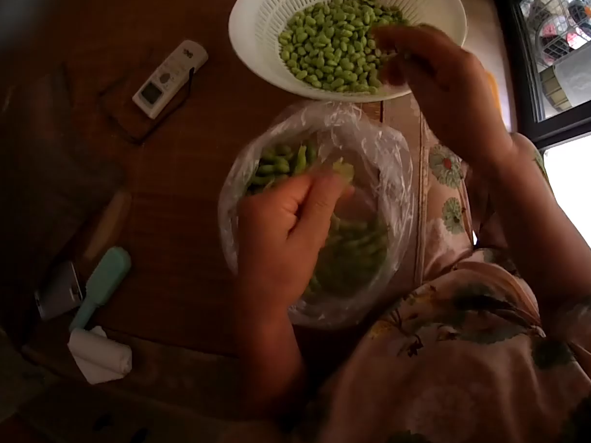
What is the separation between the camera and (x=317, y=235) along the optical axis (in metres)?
0.214

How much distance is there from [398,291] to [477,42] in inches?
42.02

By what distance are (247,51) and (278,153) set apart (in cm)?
13.0

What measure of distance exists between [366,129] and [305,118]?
80mm

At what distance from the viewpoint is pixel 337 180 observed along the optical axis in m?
0.218

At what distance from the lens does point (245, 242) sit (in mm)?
210

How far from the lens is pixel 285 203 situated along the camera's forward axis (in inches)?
8.27

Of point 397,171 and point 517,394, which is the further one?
point 397,171

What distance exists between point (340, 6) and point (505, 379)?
48.2 centimetres

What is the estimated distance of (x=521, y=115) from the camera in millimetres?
856

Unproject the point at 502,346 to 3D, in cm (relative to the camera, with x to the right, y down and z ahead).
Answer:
(17.0, 11.0, 19.2)

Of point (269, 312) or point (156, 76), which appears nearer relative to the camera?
point (269, 312)

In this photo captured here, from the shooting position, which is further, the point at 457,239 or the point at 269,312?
the point at 457,239

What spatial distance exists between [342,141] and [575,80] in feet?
4.014

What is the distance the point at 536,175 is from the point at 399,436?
0.787 feet

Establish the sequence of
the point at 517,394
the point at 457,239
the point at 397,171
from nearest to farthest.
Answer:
1. the point at 517,394
2. the point at 397,171
3. the point at 457,239

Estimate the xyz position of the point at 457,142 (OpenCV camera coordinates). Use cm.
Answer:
(11.7, -5.8, 18.9)

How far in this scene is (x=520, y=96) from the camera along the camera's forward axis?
853 millimetres

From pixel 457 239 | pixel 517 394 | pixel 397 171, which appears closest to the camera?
pixel 517 394

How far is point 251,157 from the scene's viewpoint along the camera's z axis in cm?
30.3

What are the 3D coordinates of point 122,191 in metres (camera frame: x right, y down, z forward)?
(-0.248, -0.039, 0.371)

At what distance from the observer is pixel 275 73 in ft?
0.949

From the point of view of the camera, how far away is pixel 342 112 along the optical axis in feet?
1.021
